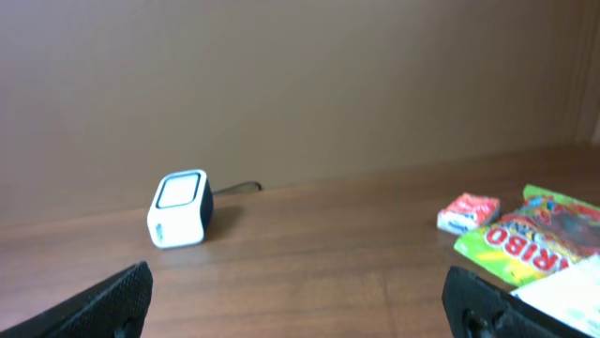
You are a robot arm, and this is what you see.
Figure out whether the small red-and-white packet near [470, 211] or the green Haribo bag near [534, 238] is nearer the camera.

green Haribo bag

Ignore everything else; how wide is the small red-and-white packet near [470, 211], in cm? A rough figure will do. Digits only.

9

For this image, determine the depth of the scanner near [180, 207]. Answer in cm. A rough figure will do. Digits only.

50

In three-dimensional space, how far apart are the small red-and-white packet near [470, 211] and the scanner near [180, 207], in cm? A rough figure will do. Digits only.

43

